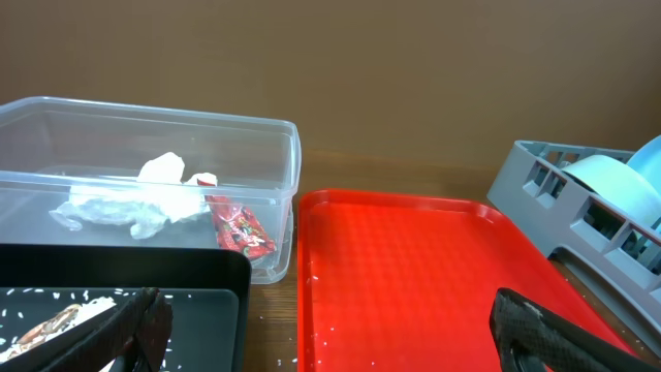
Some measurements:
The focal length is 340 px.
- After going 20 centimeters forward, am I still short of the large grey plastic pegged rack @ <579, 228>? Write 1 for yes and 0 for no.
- 1
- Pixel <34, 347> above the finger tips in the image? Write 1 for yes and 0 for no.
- 0.
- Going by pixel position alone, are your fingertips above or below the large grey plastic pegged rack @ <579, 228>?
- Below.
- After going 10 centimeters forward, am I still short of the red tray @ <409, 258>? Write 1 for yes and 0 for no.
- 1
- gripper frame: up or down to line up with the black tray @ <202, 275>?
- Down.
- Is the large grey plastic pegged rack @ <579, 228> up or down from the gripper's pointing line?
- Down.
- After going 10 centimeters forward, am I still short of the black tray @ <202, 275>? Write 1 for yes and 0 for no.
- 1
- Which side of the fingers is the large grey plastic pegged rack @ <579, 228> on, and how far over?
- Right 11.6 inches.
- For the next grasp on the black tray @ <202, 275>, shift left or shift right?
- Left.
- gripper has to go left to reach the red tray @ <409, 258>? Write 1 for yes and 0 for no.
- 0
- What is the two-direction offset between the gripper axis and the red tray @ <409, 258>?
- Right 3.5 inches, then down 6.8 inches.
